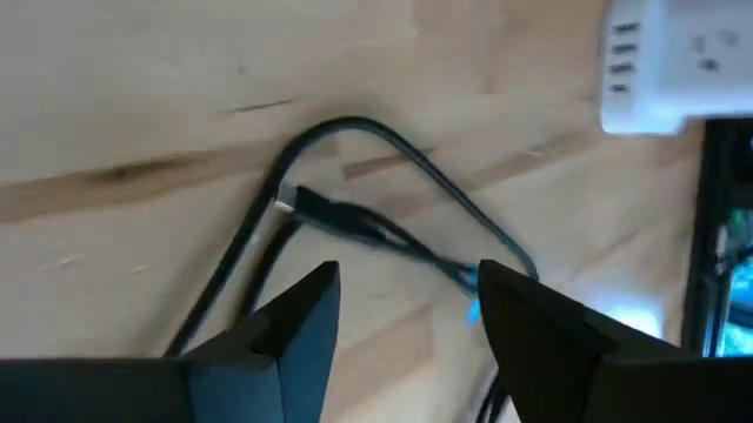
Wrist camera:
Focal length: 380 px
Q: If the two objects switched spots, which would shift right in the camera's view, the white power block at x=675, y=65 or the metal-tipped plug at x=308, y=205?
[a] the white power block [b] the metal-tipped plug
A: [b] the metal-tipped plug
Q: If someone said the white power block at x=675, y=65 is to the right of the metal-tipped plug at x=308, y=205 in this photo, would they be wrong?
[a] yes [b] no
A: [b] no
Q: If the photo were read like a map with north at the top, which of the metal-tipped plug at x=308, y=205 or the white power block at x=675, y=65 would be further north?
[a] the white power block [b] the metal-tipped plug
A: [a] the white power block
